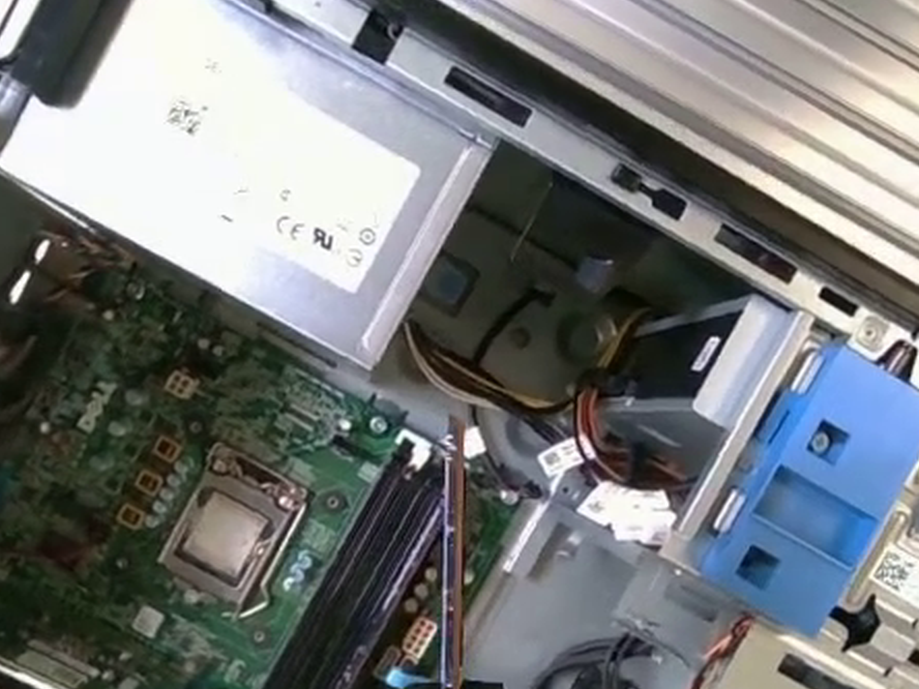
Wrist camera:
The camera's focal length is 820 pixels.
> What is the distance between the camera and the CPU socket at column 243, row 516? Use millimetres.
About 393 mm.
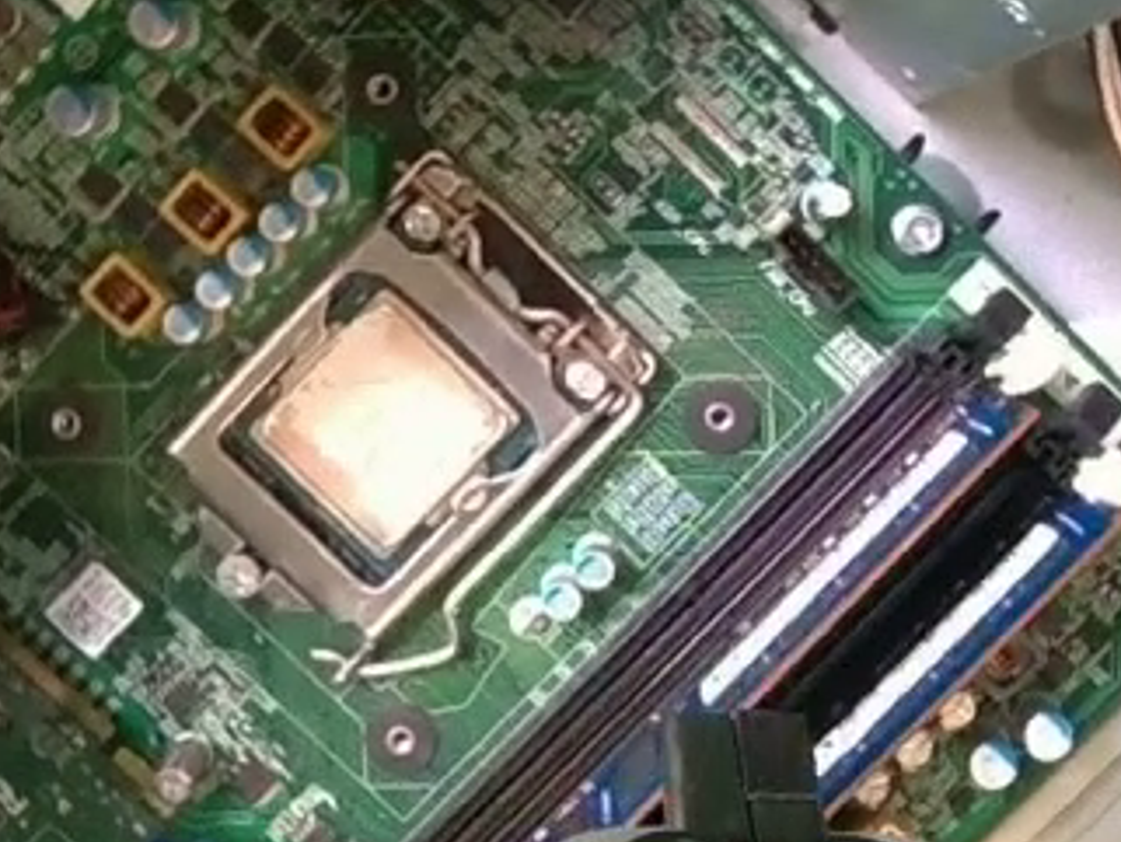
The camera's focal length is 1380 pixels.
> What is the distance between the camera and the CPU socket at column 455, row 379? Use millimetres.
About 218 mm.
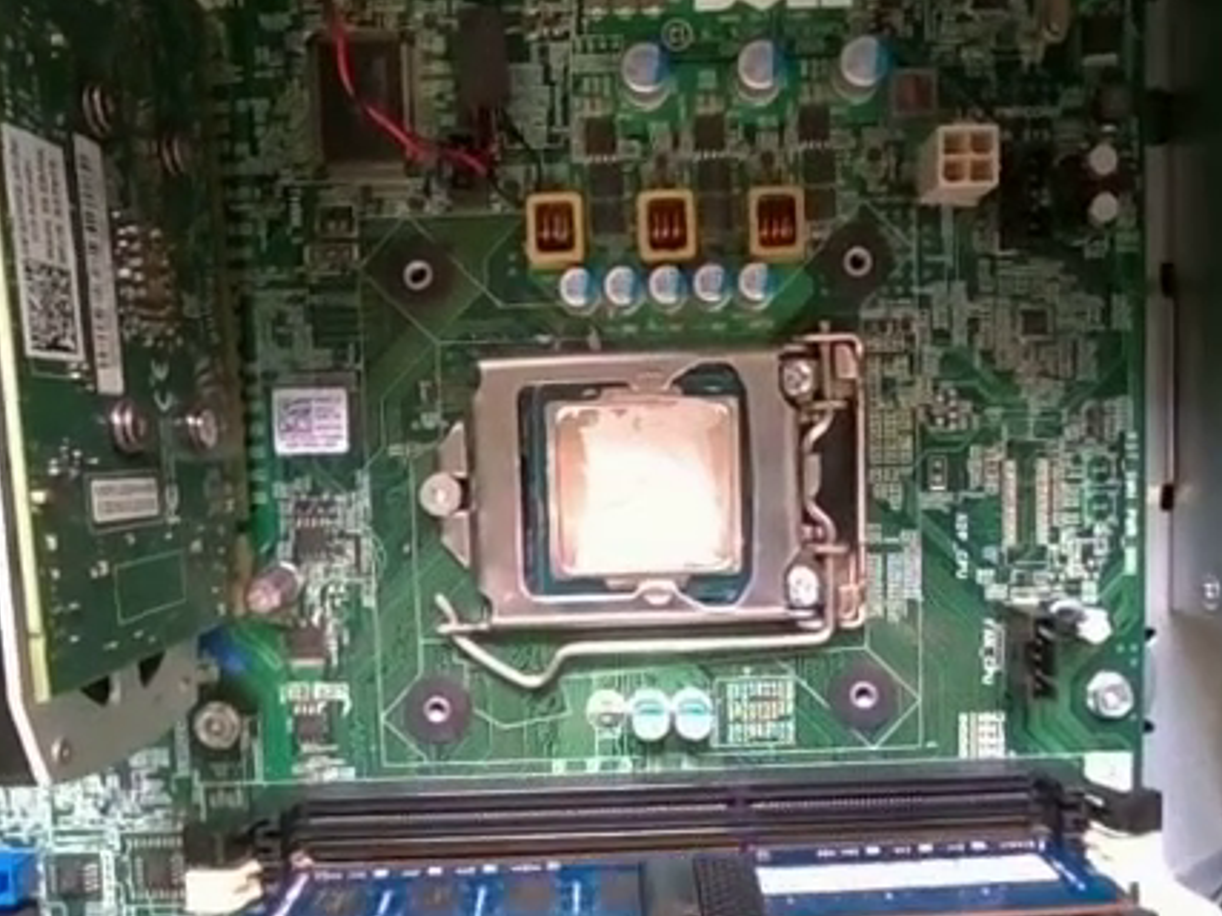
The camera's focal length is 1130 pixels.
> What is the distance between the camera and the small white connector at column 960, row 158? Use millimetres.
About 180 mm.
